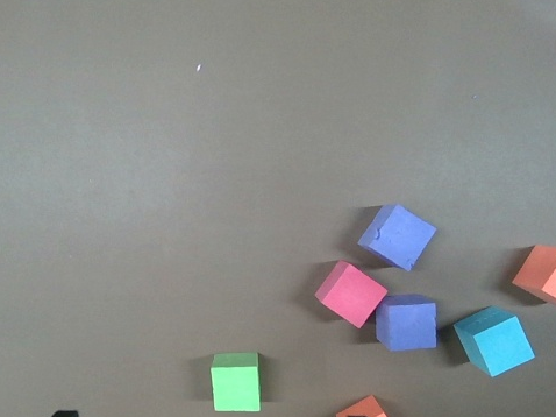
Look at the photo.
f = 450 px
Judging by the image, how wide do you think the green cube is? Roughly is fine. Tell me briefly.
Answer: Probably around 6 cm.
